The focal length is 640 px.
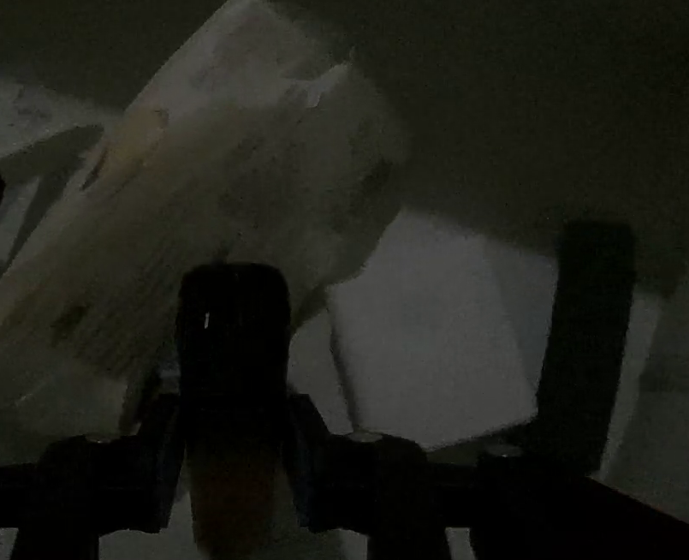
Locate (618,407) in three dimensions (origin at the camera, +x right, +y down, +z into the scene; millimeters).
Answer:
(91, 41, 196)

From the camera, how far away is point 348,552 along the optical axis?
0.196m

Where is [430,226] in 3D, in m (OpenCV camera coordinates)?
(0.029, -0.018, 0.213)

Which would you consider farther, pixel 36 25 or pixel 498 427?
pixel 36 25

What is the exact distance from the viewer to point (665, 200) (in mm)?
201

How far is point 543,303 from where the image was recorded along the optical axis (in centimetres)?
20.6

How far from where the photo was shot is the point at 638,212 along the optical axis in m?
0.203

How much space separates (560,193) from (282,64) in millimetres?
102

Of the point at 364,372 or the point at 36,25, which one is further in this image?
the point at 36,25

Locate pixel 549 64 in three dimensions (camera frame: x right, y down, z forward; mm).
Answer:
(75, -75, 211)

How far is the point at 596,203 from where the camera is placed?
0.206 metres

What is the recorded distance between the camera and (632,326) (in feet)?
0.650

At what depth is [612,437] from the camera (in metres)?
0.195

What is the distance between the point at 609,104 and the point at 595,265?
58 mm

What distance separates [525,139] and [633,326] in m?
0.073

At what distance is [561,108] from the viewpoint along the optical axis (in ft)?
0.688

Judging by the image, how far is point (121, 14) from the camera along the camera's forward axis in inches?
9.67

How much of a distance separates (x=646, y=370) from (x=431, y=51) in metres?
0.132

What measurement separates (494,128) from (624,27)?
0.062 metres
